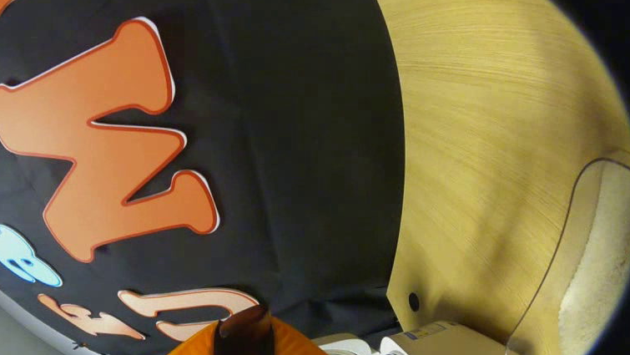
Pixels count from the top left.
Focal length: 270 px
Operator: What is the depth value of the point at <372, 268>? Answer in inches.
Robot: Roughly 23.6 inches from the viewpoint.
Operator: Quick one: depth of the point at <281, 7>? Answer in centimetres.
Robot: 29.8 centimetres, roughly.
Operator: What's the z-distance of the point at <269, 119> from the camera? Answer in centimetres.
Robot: It's about 35.4 centimetres away.
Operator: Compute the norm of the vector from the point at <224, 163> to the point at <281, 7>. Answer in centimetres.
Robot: About 26.9 centimetres, straight-line.
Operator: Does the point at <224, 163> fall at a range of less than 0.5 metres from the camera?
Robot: Yes
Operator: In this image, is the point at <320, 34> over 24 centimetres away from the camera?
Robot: Yes
